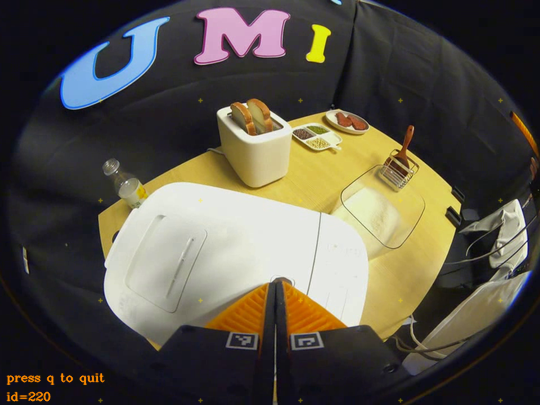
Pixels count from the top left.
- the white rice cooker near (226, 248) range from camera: 6.2 inches
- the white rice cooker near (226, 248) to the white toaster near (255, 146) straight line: 9.9 inches
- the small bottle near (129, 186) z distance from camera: 12.4 inches
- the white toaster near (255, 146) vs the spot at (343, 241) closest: the spot at (343, 241)
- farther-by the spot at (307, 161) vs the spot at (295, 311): 17.1 inches
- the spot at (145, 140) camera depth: 16.6 inches
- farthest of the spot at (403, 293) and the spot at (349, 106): the spot at (349, 106)
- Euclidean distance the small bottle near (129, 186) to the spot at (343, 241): 17.0 inches
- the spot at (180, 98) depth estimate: 15.8 inches
